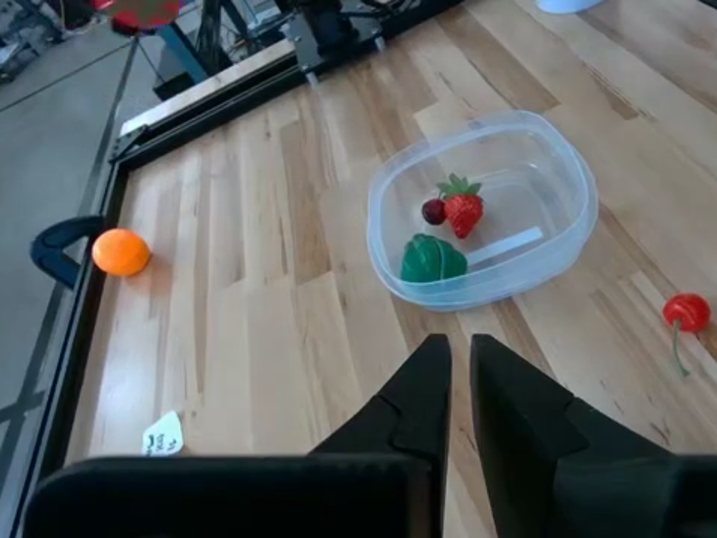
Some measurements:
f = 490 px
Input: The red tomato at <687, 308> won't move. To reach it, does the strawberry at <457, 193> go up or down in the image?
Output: down
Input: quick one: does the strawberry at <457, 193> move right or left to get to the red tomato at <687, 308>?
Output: right
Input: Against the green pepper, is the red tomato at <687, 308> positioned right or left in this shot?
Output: right
